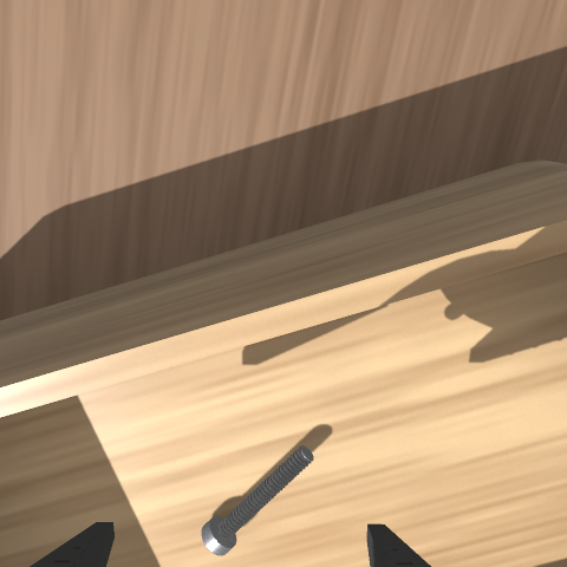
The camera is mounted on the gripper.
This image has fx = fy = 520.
For the next grasp on the bin at x=378, y=398, shift left or shift right? Tell me briefly. -> Right, no doubt.
After going 60 mm forward, am I still short of the bin at x=378, y=398? Reply YES or NO. -> NO.
Is the target, pixel x=117, y=453, left or right of where the fingers are? Tell me briefly. -> My answer: left.
How far ahead of the fingertips, in the direction they point, is pixel x=135, y=510? Tell me briefly. -> Close to 39 mm.
Distance of the bolt at x=272, y=484 from the lens? Answer in a sentence. -> The camera is 163 mm from the bolt at x=272, y=484.
what's the side-to-side gap from the fingers to the bolt at x=272, y=484
Answer in a sentence. -> It comes to 7 mm right.
is pixel x=135, y=510 left of the jaws
Reply YES or NO. -> YES.
